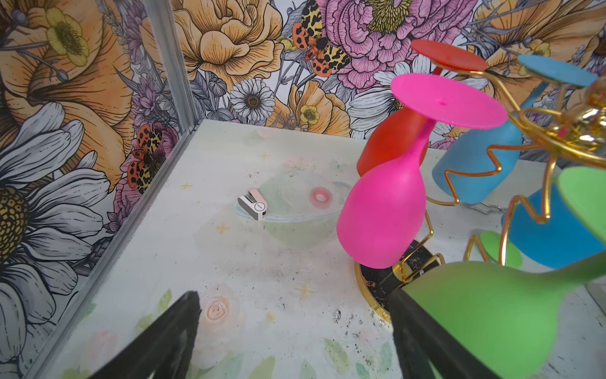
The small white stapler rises 2.7 cm from the tabletop.
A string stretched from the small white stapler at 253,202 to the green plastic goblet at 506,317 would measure 36.5 cm.
